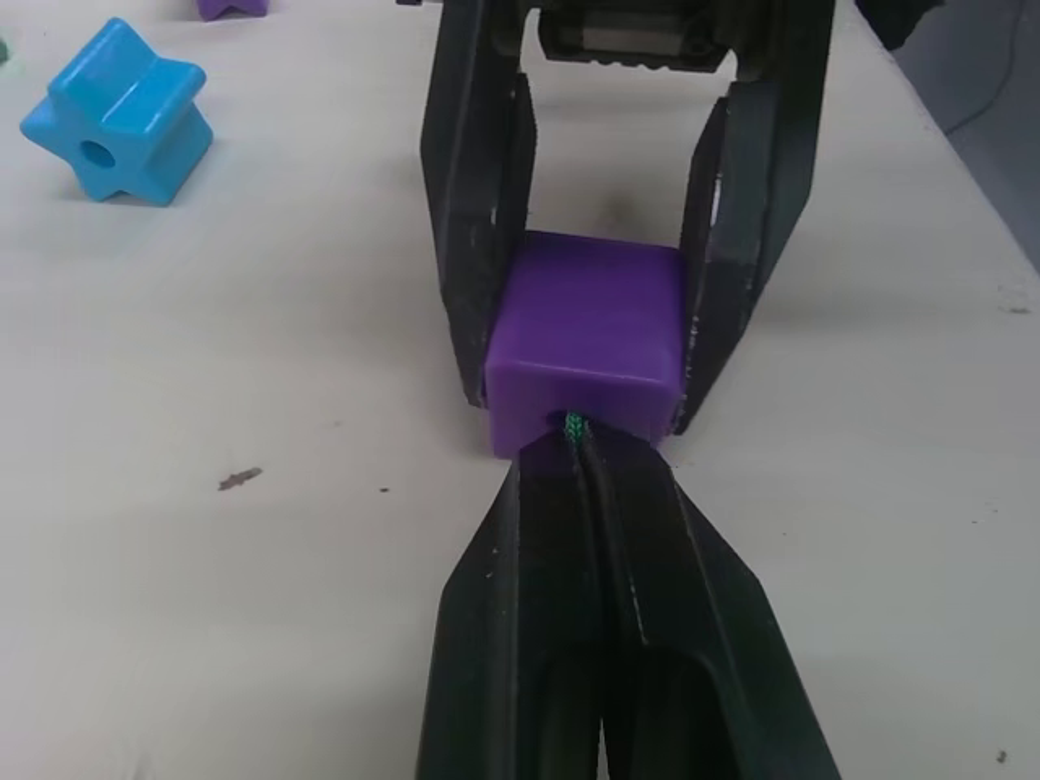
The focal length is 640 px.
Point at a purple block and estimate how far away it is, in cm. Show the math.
Location: (587, 342)
Opposite edges: (491, 345), (681, 345)
Apparent span = 681 - 491 = 190 px
Physical span: about 2.8 cm
Depth = focal length * physical span / apparent span = 640 * 2.8 / 190 = 9.4 cm
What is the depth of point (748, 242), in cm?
9.0
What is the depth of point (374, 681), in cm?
9.2
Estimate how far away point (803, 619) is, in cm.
9.6
